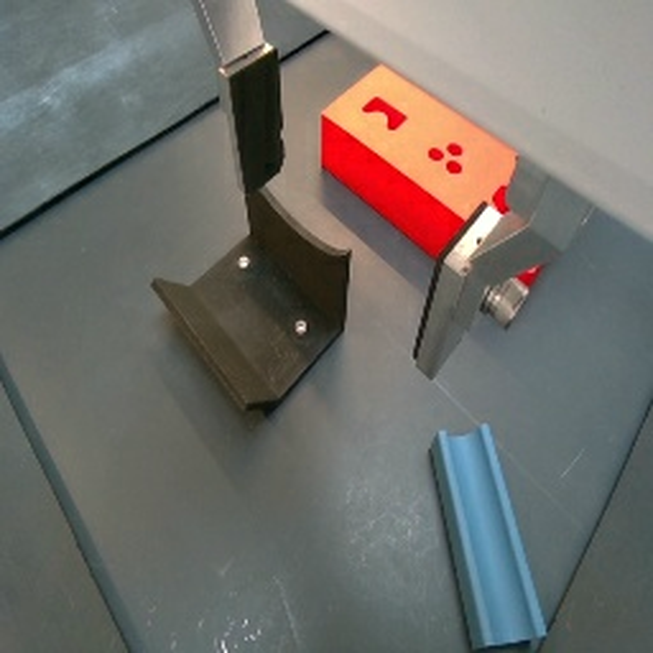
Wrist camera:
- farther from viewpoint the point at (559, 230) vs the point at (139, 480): point at (139, 480)
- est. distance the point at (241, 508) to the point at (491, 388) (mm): 206
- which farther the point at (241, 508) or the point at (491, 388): point at (491, 388)
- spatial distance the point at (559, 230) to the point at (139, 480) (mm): 287
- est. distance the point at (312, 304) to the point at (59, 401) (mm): 210
